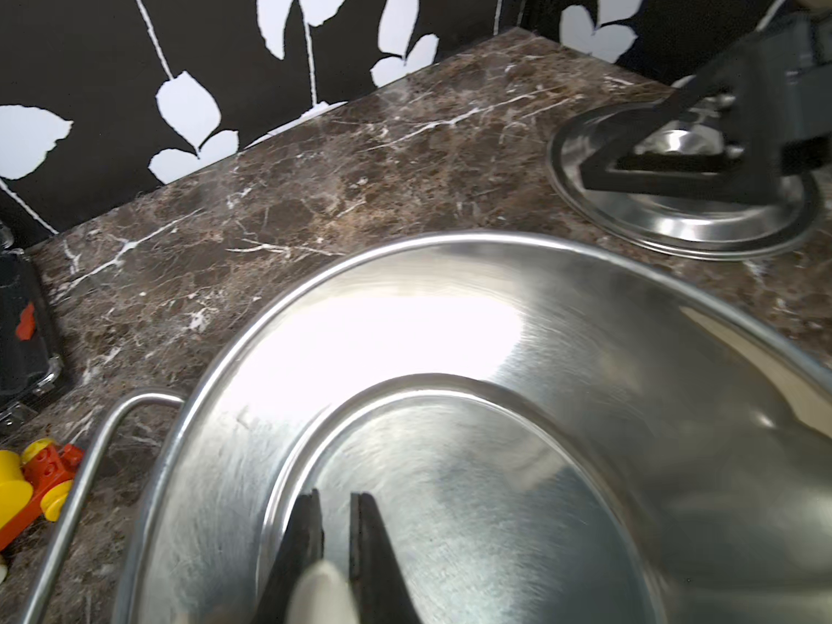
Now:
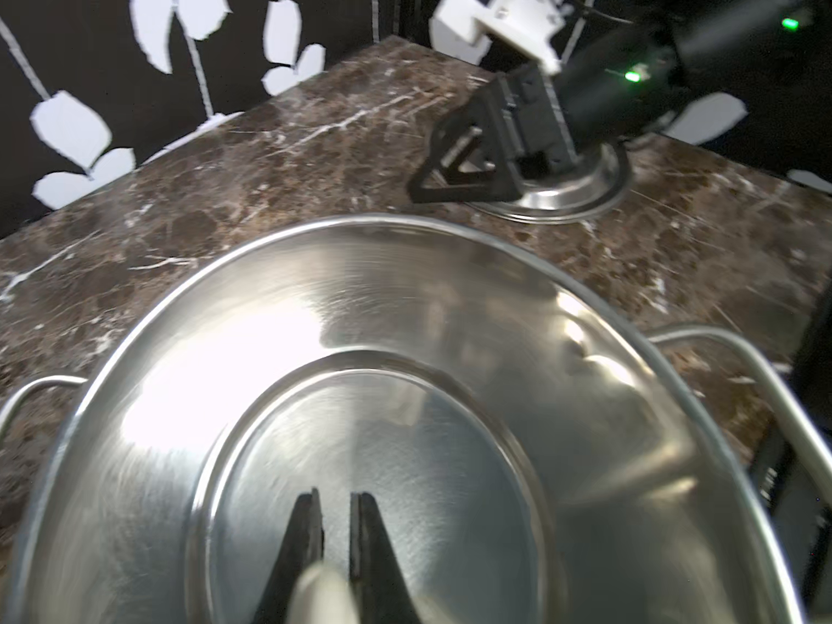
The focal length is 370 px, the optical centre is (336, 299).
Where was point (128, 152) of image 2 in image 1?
[234, 135]
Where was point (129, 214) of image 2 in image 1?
[230, 196]
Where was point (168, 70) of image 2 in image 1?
[281, 56]
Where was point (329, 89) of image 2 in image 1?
[440, 82]
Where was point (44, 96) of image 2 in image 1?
[169, 76]
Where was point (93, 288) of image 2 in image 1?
[192, 265]
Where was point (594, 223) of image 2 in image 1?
[763, 266]
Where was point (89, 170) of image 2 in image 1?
[197, 150]
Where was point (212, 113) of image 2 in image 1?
[316, 101]
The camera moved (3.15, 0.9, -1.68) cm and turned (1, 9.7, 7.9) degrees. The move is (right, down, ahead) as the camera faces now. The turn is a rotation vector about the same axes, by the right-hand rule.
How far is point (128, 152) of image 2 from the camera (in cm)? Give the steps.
Match in image 1: (234, 135)
Lens distortion: small, but non-square pixels can throw off triangulation
Depth by eye ≈ 56.1 cm
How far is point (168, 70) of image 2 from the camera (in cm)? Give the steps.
Match in image 1: (281, 56)
Lens distortion: small, but non-square pixels can throw off triangulation
Depth by eye ≈ 53.9 cm
